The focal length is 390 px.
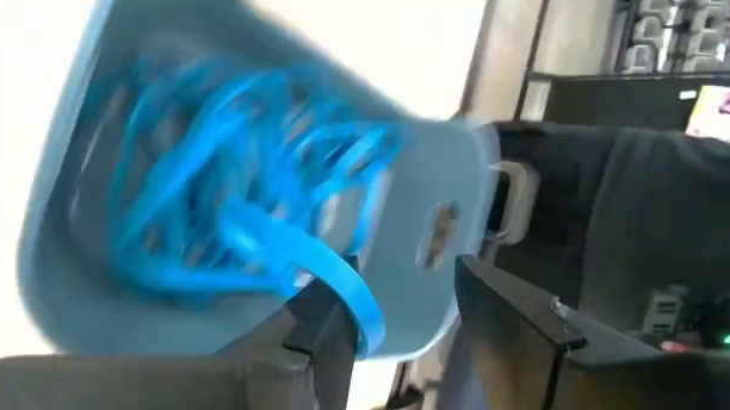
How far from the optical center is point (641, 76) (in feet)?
5.840

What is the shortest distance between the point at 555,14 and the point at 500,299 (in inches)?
97.49

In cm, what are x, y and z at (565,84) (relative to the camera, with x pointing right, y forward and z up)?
(105.4, 200.3, 63.5)

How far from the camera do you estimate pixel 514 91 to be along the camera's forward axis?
1.922m

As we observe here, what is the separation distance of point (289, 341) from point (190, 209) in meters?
0.087

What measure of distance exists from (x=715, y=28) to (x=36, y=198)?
3336 millimetres

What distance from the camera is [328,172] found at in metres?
0.176

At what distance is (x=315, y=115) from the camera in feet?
0.543

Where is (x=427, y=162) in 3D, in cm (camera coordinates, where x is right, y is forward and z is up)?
(3.1, 19.2, 2.1)

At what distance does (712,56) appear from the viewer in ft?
7.592

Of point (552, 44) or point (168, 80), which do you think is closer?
point (168, 80)

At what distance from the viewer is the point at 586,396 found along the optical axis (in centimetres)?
5.1

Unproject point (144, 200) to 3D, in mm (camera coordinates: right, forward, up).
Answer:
(-70, 123, 1)

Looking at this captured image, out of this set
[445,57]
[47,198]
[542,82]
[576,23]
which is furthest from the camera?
[576,23]

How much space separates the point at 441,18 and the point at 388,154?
0.098 meters

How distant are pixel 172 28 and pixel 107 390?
0.125 metres

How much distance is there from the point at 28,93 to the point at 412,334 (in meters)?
0.156

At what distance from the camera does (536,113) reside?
6.707 feet

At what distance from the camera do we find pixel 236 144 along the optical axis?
13.4 cm

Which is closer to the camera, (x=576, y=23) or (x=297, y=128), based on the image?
(x=297, y=128)

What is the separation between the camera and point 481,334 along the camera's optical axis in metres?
0.086

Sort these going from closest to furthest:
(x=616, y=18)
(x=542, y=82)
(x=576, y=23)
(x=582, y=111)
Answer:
(x=582, y=111)
(x=542, y=82)
(x=576, y=23)
(x=616, y=18)

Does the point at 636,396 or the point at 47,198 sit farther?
the point at 47,198
